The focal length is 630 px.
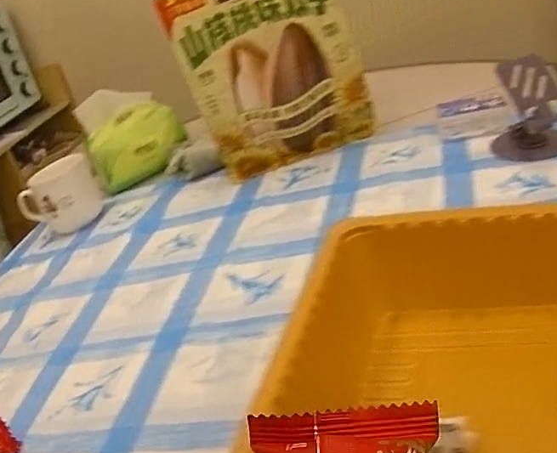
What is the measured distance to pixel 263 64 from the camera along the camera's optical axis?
71.2 centimetres

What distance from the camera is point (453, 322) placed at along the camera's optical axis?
0.415 metres

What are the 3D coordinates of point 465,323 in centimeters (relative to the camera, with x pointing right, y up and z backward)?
(12.5, -6.3, -41.1)

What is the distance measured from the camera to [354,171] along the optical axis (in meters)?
0.690

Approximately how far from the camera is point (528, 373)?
35.4 cm

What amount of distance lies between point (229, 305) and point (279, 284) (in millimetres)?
45

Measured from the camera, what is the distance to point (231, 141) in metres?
0.745

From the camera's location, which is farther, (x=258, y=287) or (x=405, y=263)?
(x=258, y=287)

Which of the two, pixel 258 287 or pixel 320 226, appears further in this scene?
pixel 320 226

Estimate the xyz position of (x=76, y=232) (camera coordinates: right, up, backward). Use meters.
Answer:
(-0.268, -0.001, -0.821)

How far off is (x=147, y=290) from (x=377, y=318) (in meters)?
0.258

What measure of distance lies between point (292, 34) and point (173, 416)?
453mm

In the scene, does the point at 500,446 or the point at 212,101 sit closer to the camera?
the point at 500,446

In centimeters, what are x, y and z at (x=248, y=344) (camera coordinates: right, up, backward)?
(-2.3, -8.8, -47.3)

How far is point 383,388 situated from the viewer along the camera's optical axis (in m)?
0.382

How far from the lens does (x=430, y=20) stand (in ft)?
4.295

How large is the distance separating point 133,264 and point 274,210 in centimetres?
15.8

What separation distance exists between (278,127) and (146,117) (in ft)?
0.814

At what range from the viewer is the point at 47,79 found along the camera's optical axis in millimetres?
1610

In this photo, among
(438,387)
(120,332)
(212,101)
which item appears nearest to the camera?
(438,387)

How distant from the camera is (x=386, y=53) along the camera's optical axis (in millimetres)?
1376

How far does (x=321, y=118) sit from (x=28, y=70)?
44.93 inches

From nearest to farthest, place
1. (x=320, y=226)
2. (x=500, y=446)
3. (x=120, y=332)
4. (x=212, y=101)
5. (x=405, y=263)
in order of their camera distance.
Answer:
(x=500, y=446) < (x=405, y=263) < (x=120, y=332) < (x=320, y=226) < (x=212, y=101)
